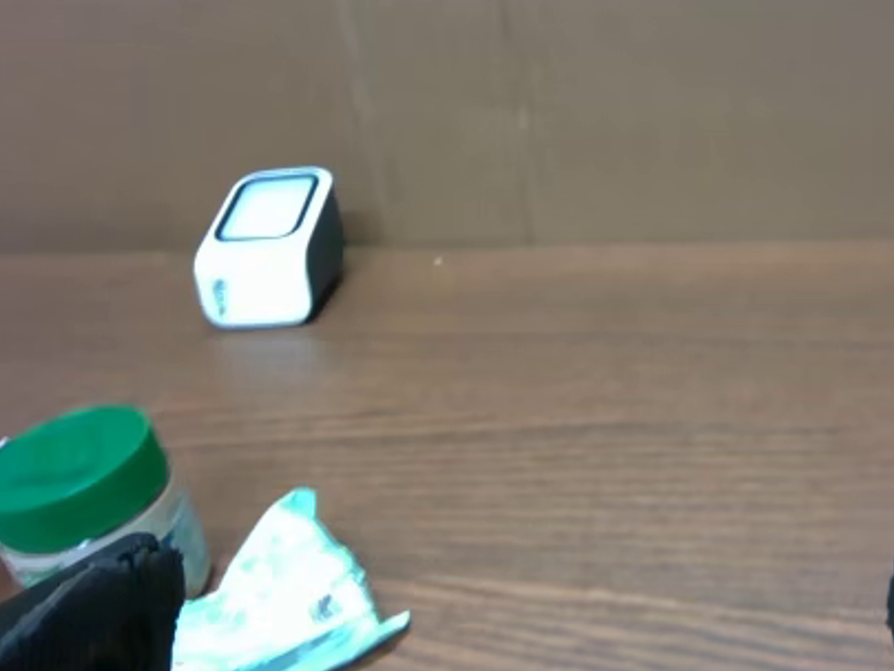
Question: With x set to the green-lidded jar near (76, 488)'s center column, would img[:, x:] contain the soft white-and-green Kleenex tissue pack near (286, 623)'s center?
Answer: yes

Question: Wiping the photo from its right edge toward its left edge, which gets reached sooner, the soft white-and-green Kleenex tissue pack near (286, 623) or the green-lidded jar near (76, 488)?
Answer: the soft white-and-green Kleenex tissue pack

